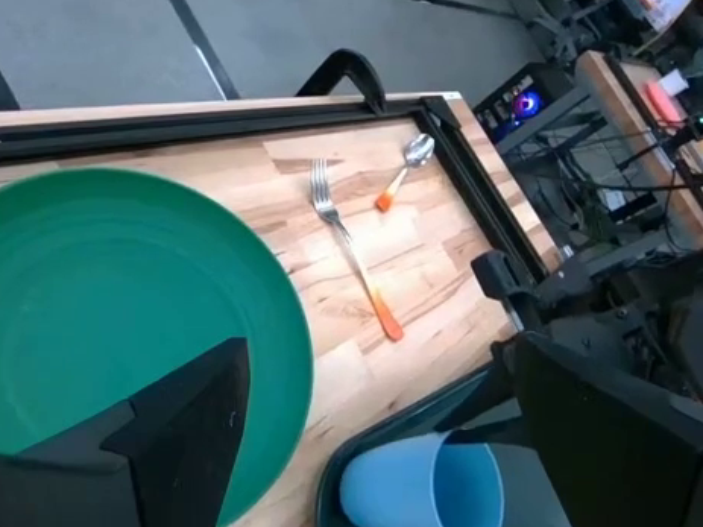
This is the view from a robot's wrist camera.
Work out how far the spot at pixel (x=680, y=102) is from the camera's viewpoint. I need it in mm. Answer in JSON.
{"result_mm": 2426}
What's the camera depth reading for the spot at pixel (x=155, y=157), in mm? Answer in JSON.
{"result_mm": 428}
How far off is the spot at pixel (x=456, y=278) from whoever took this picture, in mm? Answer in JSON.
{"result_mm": 636}
